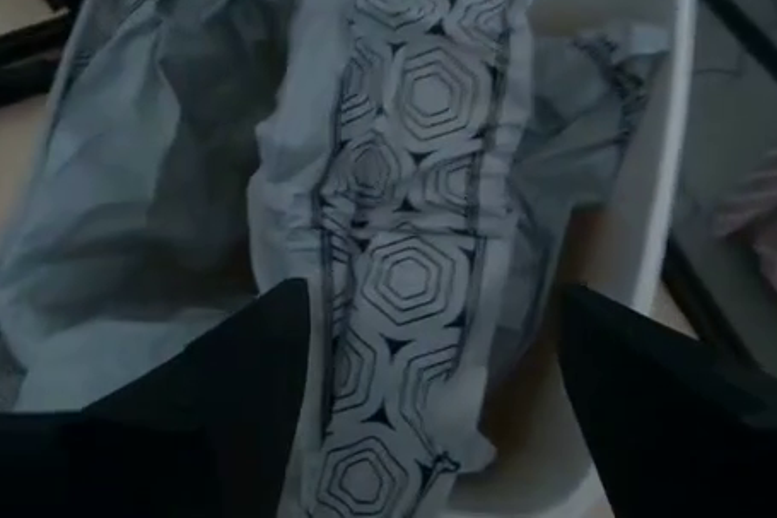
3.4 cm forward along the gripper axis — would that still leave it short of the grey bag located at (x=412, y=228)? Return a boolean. False
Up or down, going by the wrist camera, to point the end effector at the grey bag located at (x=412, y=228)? In the gripper's camera frame, the direction toward the grey bag located at (x=412, y=228) is up.
